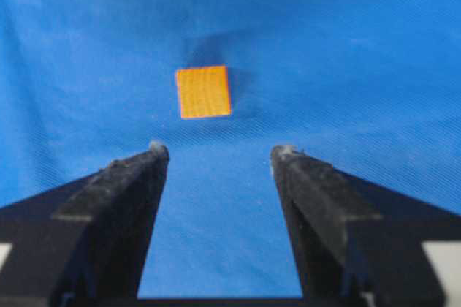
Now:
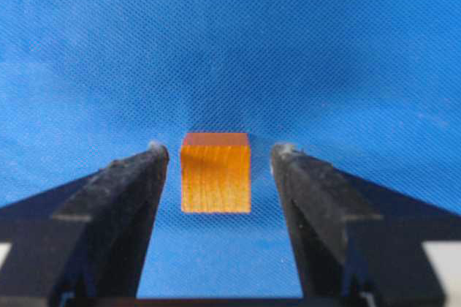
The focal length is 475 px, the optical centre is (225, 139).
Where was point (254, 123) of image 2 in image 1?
[230, 58]
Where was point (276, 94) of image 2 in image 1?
[243, 34]
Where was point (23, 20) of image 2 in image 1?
out of view
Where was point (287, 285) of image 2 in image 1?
[268, 181]
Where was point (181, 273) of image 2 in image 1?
[188, 179]
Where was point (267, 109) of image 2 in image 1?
[238, 46]
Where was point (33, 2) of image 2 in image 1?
out of view
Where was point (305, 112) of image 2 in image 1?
[266, 45]
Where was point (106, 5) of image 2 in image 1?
out of view
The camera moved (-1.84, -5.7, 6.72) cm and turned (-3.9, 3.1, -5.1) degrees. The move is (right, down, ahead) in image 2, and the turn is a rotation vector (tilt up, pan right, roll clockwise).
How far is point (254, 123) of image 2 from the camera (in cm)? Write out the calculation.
Same point in image 1: (230, 58)
Lens distortion: small
With the camera's turn undone = (230, 58) rotated by (3.9, -3.1, 5.1) degrees = (213, 24)
Disparity in y = 24 - 123 = -99 px
Pixels from centre = 24 - 139 = -115 px
Depth = (focal length * move down - pixels from centre * move ahead) / disparity = (475 * (-5.7) - (-115) * 6.72) / (-99) = (-2707.5 - (-772.8)) / (-99) = -1934.7 / (-99) = 19.5 cm
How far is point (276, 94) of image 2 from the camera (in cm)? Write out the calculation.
Same point in image 1: (243, 34)
Lens distortion: small
With the camera's turn undone = (243, 34) rotated by (3.9, -3.1, 5.1) degrees = (228, 1)
Disparity in y = 1 - 94 = -93 px
Pixels from centre = 1 - 139 = -138 px
Depth = (focal length * move down - pixels from centre * move ahead) / disparity = (475 * (-5.7) - (-138) * 6.72) / (-93) = (-2707.5 - (-927.36)) / (-93) = -1780.14 / (-93) = 19.1 cm
